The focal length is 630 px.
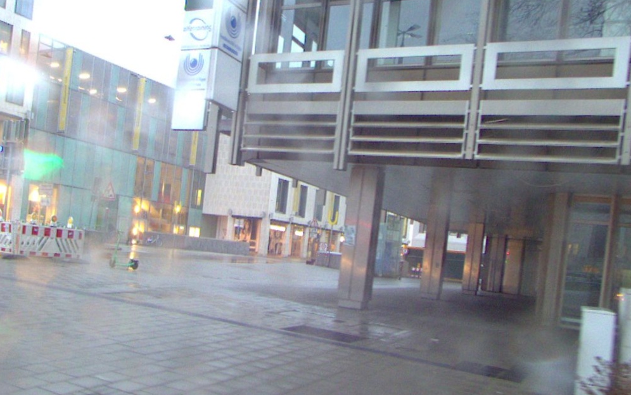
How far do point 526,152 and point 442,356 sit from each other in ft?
16.0

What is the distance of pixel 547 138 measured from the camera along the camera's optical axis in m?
12.4

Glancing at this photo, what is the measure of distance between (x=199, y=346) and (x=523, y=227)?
80.5ft

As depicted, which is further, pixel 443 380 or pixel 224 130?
pixel 224 130

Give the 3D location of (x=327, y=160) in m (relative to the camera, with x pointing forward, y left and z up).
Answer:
(14.06, -0.25, 0.77)

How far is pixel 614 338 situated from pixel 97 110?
6204 cm

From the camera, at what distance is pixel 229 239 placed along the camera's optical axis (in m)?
76.7

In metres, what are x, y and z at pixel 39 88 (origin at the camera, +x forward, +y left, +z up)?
(56.63, 25.46, 9.67)

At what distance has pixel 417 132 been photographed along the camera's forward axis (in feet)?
43.8

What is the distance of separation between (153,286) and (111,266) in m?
6.24

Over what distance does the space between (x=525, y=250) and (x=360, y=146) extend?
23349 millimetres

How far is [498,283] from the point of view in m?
34.4

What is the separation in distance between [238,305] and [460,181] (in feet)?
19.9

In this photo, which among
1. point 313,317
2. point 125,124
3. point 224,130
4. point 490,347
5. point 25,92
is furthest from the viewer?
point 125,124

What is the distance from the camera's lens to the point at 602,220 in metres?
14.8

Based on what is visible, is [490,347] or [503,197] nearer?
[490,347]

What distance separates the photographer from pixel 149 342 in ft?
24.1

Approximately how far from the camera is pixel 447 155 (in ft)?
39.5

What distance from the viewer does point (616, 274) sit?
14568 millimetres

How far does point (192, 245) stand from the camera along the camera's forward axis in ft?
194

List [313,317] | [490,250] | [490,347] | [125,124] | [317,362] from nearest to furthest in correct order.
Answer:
1. [317,362]
2. [490,347]
3. [313,317]
4. [490,250]
5. [125,124]

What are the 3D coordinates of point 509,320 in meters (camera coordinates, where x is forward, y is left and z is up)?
(15.30, -4.62, -2.86)
